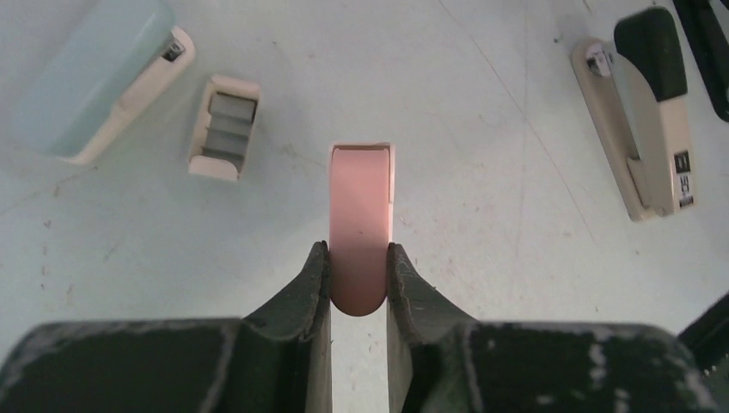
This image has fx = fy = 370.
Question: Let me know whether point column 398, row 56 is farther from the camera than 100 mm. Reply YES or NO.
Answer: YES.

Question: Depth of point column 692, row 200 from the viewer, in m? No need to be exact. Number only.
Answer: 0.26

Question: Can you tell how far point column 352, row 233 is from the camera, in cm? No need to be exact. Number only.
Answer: 14

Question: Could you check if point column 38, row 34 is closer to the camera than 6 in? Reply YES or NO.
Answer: NO.

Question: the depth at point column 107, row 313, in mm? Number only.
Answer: 214

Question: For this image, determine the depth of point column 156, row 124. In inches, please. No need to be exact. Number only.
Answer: 9

